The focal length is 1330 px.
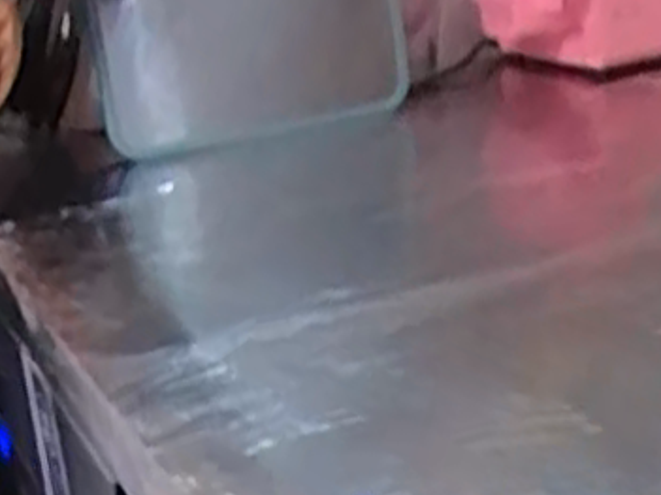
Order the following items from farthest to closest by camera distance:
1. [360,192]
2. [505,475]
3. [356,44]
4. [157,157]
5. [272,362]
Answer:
1. [356,44]
2. [157,157]
3. [360,192]
4. [272,362]
5. [505,475]

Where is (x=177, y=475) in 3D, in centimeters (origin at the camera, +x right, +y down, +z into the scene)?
(-6.8, 10.2, 59.6)

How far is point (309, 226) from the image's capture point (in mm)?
1135

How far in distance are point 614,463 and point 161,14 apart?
102.2cm

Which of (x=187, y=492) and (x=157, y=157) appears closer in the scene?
(x=187, y=492)

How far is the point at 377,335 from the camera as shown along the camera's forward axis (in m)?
0.73

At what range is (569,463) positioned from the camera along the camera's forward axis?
1.860 ft

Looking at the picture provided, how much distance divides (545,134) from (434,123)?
0.12m

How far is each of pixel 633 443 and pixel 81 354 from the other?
12.89 inches

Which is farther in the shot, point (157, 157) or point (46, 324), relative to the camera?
point (157, 157)

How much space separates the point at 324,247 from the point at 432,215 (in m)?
0.11

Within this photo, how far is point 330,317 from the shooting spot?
76.2 cm

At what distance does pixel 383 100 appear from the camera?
134.4 cm

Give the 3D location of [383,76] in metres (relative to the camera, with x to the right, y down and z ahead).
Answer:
(0.054, -0.177, 1.373)

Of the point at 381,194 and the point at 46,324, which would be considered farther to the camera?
the point at 381,194

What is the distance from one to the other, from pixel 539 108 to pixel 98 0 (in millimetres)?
476

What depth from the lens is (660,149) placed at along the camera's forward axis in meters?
1.23

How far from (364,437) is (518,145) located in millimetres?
791

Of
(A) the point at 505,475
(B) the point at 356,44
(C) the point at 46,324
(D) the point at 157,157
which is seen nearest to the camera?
(A) the point at 505,475

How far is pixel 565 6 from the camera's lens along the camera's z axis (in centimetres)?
132.8

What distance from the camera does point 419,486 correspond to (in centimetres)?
56.9

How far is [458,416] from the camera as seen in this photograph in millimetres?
625

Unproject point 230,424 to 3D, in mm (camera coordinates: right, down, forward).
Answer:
(-48, 86, 649)
